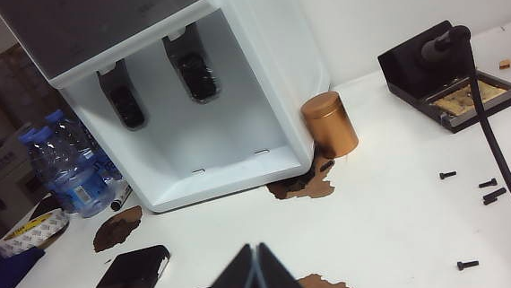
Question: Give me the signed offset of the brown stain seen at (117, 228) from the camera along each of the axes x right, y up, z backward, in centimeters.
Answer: -18.7, -11.8, -59.2

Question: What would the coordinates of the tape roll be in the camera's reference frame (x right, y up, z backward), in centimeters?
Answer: -32.6, -12.7, -65.6

